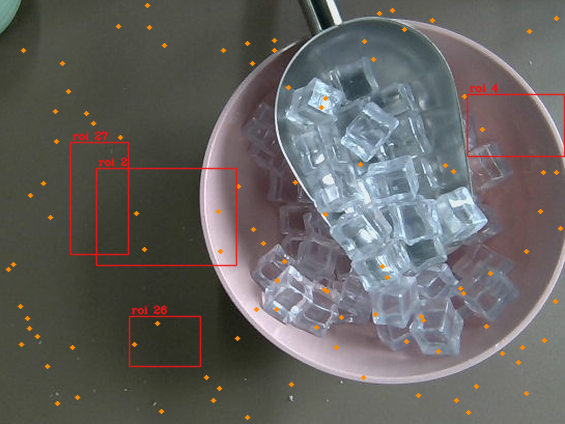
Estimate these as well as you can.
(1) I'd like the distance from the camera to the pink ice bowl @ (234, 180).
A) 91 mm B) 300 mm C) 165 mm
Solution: B
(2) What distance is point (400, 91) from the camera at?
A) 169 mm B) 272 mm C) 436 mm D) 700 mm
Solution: B
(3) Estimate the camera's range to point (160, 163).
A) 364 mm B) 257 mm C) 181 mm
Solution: A
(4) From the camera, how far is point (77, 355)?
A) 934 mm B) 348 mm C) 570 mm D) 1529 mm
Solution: B
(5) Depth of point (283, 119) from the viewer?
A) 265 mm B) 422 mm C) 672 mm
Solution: A
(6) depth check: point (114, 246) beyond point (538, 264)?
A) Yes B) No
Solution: A
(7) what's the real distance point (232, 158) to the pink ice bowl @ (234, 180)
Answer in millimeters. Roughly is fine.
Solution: 15 mm.
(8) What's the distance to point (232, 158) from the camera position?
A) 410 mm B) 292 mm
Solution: B
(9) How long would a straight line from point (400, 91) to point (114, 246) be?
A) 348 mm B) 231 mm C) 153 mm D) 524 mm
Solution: B
